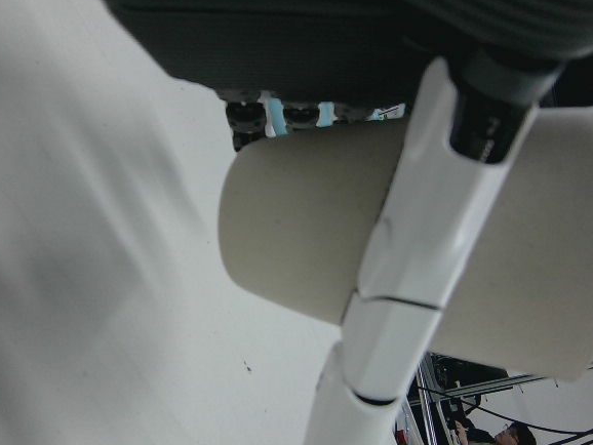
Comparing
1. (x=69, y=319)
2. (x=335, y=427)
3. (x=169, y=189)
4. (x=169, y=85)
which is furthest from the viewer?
(x=169, y=85)

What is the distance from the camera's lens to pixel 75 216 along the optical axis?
0.21 metres

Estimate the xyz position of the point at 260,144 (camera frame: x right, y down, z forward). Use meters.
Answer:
(-0.010, -0.021, 0.128)

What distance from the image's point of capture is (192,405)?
25.0 cm

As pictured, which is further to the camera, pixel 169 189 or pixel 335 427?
pixel 169 189

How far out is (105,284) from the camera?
0.21 metres

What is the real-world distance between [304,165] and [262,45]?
0.04 meters

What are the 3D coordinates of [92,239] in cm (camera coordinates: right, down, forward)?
(-9.1, 0.8, 21.3)

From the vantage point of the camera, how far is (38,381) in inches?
6.53

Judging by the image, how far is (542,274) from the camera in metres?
0.09

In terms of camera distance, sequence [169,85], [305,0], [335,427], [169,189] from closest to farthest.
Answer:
[305,0], [335,427], [169,189], [169,85]

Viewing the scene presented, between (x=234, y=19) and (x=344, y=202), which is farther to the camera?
(x=344, y=202)

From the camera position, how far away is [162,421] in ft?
0.73

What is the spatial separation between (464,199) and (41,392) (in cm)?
16.0

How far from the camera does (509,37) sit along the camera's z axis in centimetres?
6.1

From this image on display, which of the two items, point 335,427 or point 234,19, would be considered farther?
point 335,427

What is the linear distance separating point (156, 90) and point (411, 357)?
275 millimetres

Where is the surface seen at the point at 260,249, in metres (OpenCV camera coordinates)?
(-0.009, 0.007, 0.118)

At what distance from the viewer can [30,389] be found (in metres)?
0.16

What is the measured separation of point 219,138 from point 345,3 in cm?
33.4

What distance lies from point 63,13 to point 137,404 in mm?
194

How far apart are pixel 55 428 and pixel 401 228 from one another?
152 mm

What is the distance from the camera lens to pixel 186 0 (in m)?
0.07
